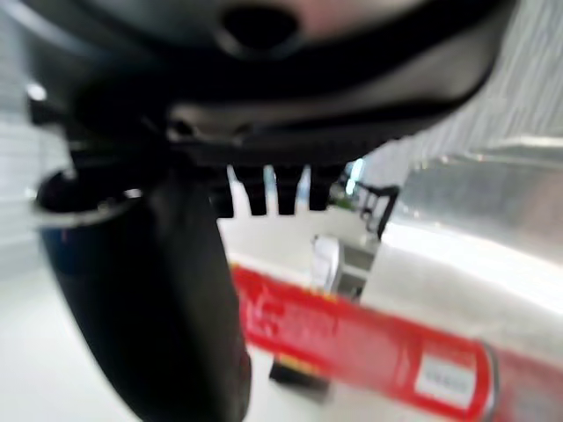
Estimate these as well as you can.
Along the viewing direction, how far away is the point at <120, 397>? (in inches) About 2.9 in.
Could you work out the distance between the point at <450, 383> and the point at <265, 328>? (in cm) About 10.4 cm.
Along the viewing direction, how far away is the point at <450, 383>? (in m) About 0.142 m.
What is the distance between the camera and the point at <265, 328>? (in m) About 0.155 m.
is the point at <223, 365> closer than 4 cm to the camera No.
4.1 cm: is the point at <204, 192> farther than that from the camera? Yes.
